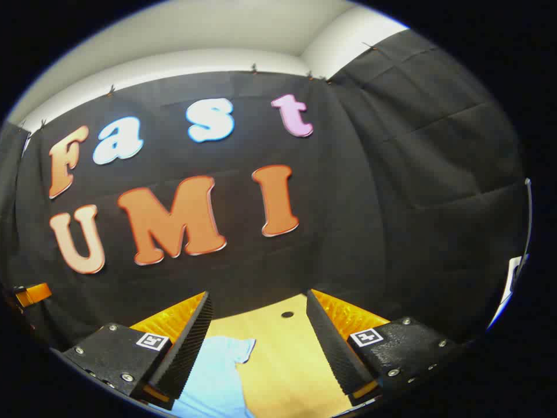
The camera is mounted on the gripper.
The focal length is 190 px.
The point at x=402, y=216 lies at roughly 65.9 centimeters from the camera.
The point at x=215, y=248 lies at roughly 64.2 centimeters from the camera.
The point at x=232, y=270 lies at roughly 67.7 centimeters from the camera.
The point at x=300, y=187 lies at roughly 80.5 centimeters from the camera.
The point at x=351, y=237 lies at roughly 76.7 centimeters from the camera.
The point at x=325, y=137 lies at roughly 87.4 centimeters from the camera.
